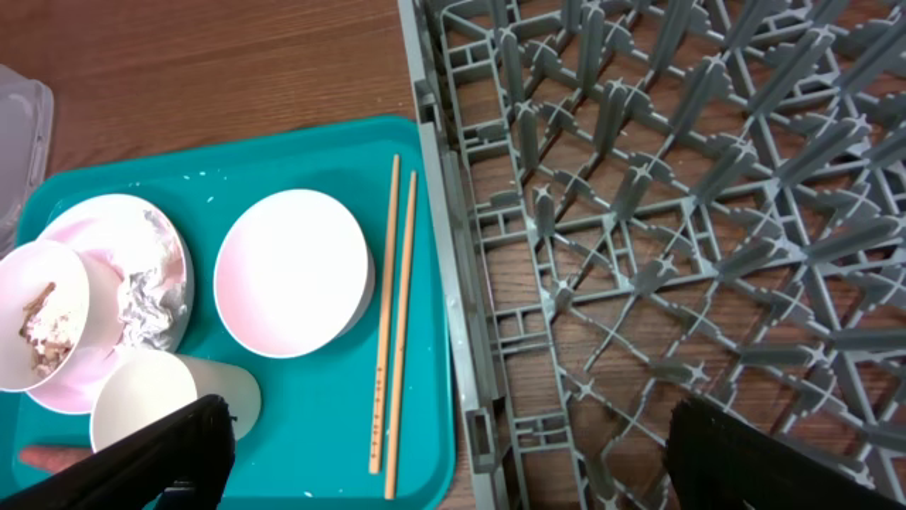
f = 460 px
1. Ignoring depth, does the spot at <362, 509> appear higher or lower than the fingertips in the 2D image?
Lower.
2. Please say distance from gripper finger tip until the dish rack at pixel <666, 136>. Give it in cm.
~30.8 centimeters.
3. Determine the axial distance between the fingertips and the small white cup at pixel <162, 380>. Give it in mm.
~155 millimeters.
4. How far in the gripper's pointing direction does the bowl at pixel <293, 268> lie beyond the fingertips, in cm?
~25.3 centimeters.
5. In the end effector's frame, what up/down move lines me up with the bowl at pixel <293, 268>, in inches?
Down 3.6 inches.
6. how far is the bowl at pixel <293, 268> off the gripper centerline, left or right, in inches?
Left 4.9 inches.
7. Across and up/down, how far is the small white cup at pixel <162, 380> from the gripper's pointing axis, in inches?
Left 7.2 inches / down 4.8 inches.
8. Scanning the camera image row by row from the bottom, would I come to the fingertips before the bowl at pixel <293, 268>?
Yes.
